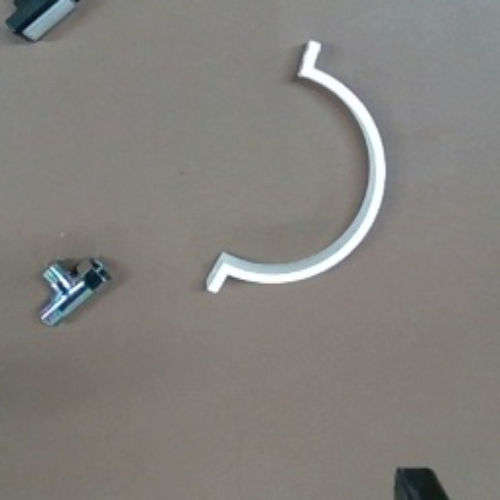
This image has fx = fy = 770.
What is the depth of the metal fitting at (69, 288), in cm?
55.7
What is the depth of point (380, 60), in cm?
55.4
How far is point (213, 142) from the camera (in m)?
0.560
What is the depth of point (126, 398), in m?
0.587
